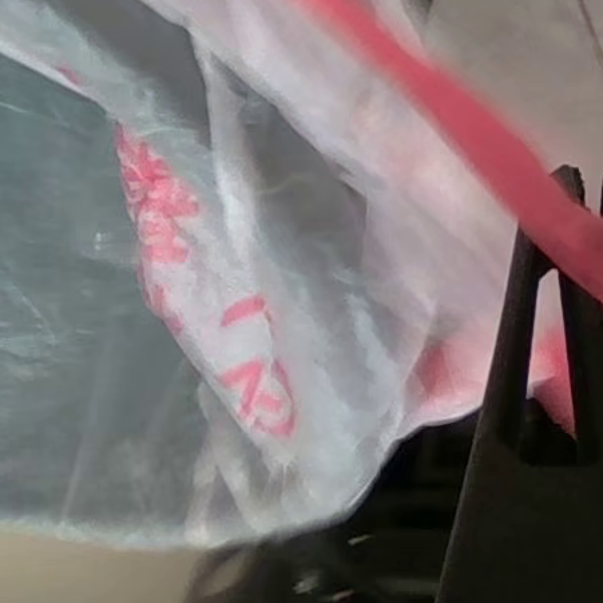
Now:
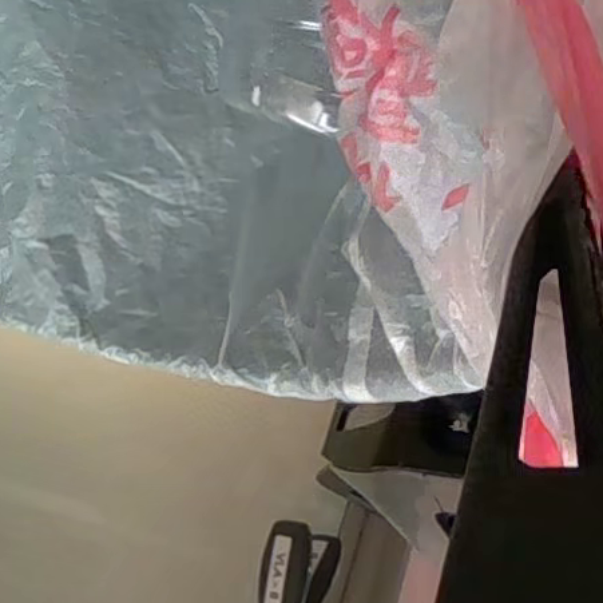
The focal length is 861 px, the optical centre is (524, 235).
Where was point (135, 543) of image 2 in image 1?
out of view
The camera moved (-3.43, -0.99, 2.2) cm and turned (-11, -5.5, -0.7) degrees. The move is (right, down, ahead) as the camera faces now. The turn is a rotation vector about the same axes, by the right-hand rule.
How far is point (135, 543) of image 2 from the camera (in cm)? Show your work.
Match in image 1: out of view, so can't triangulate
Depth by eye ≈ 114.0 cm
